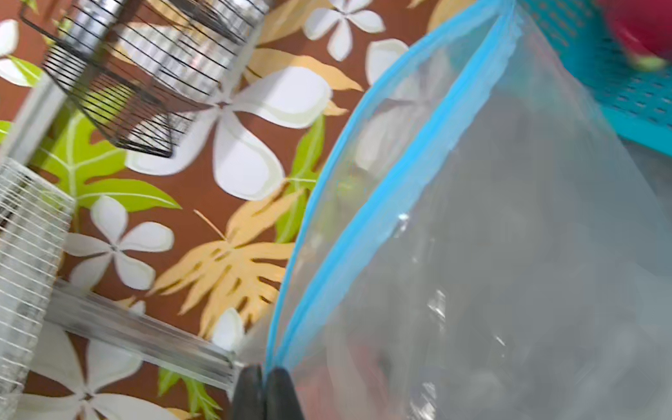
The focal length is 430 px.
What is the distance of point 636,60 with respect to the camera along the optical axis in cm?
35.5

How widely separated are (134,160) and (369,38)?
1.054 ft

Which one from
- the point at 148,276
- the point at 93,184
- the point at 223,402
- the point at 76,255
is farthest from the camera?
the point at 223,402

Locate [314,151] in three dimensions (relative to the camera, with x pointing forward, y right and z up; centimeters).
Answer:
(58.1, -3.2, 7.6)

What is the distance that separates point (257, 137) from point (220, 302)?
25.2 cm

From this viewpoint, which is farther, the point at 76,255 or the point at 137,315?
the point at 137,315

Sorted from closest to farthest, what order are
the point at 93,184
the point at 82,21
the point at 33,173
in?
1. the point at 82,21
2. the point at 33,173
3. the point at 93,184

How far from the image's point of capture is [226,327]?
0.68 metres

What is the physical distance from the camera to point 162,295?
606 millimetres

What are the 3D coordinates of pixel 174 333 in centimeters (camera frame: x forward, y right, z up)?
(63.7, -24.2, -16.9)

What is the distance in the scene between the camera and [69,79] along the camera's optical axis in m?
0.39

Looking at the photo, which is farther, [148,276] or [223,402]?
[223,402]

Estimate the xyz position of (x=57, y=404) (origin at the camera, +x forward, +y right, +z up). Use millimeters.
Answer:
(461, -309, -200)

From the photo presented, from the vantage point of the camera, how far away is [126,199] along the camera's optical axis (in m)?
0.51

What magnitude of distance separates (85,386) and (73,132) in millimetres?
284

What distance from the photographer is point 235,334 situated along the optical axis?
0.69 meters

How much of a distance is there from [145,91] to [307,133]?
21.3 centimetres

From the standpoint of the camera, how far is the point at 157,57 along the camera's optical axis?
1.450ft

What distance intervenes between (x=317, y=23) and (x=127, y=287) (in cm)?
41.6

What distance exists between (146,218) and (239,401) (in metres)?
0.51

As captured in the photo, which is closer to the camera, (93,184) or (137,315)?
(93,184)

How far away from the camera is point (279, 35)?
485 millimetres

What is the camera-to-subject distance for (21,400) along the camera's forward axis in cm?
43.3
